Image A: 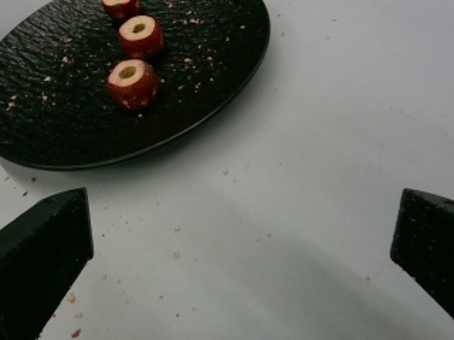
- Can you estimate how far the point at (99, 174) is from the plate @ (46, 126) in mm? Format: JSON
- {"estimate_mm": 49}
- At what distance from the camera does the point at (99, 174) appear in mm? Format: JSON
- {"estimate_mm": 178}
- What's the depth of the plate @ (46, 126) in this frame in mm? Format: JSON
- {"estimate_mm": 186}
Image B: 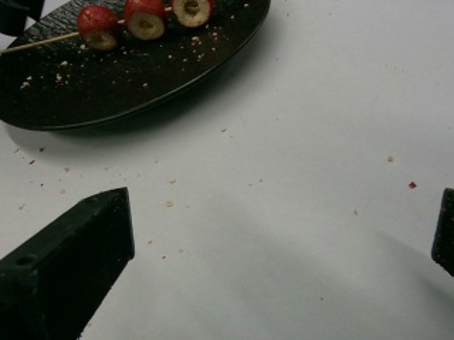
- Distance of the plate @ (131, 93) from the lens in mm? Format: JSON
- {"estimate_mm": 192}
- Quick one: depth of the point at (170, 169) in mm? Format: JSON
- {"estimate_mm": 163}
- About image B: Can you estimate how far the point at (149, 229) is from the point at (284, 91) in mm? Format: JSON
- {"estimate_mm": 105}
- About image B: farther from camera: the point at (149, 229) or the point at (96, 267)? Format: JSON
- {"estimate": "point at (149, 229)"}
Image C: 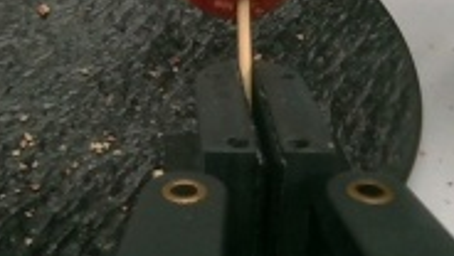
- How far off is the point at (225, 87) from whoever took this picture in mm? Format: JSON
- {"estimate_mm": 96}
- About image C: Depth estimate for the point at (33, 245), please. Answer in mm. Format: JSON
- {"estimate_mm": 143}
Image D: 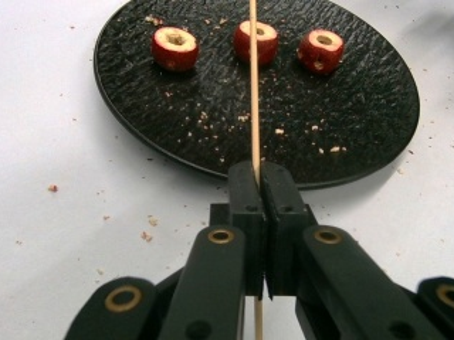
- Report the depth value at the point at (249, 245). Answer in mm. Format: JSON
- {"estimate_mm": 79}
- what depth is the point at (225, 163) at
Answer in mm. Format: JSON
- {"estimate_mm": 151}
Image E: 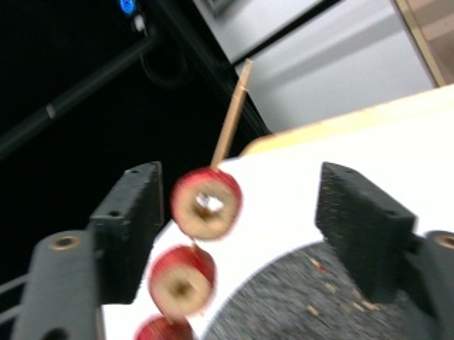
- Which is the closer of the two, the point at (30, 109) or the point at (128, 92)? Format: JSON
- {"estimate": "point at (30, 109)"}
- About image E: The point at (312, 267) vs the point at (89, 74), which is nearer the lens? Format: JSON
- {"estimate": "point at (312, 267)"}
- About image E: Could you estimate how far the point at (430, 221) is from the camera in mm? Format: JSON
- {"estimate_mm": 243}
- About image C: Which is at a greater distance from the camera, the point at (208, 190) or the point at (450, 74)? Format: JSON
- {"estimate": "point at (450, 74)"}
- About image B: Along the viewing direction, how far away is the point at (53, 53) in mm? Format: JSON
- {"estimate_mm": 257}
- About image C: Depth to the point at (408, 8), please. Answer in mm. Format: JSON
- {"estimate_mm": 278}
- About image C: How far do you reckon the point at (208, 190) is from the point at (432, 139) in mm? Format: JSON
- {"estimate_mm": 175}
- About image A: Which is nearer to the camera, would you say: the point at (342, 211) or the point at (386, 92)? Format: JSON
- {"estimate": "point at (342, 211)"}
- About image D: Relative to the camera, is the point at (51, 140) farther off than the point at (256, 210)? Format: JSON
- {"estimate": true}
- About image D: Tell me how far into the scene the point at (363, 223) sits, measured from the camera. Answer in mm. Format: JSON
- {"estimate_mm": 164}
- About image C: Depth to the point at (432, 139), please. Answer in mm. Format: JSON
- {"estimate_mm": 225}
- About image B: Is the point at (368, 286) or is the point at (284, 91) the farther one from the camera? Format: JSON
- {"estimate": "point at (284, 91)"}
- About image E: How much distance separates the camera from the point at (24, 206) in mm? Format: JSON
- {"estimate_mm": 1145}
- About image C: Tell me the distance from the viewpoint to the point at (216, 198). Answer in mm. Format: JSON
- {"estimate_mm": 71}
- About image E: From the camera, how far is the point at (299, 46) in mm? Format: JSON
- {"estimate_mm": 1539}
